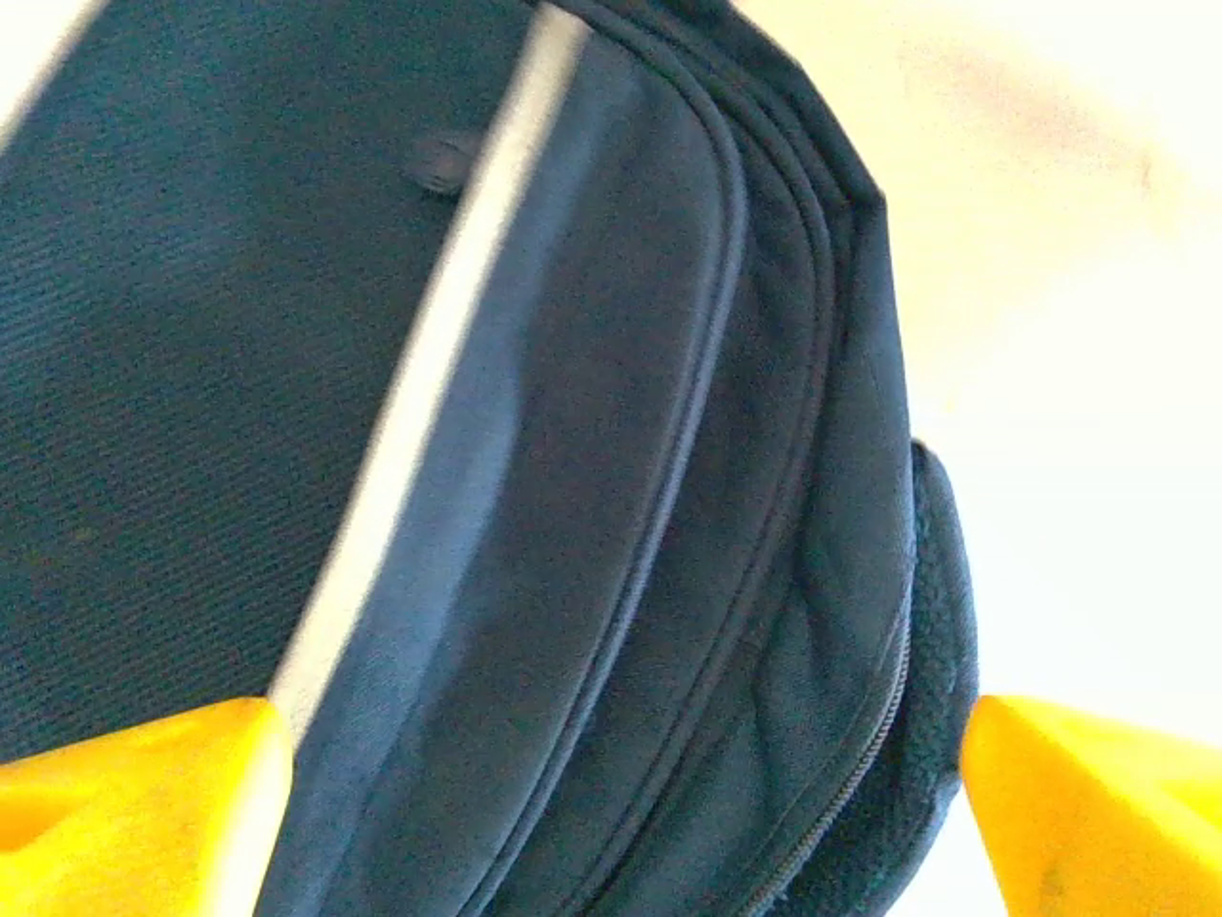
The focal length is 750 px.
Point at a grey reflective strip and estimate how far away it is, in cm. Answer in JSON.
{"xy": [541, 81], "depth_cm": 16.7}
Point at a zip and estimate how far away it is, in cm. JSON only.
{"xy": [821, 830], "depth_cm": 16.7}
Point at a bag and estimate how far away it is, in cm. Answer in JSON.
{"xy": [455, 329], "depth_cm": 15.7}
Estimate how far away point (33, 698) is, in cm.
14.9
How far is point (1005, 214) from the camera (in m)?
0.266
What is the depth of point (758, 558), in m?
0.171
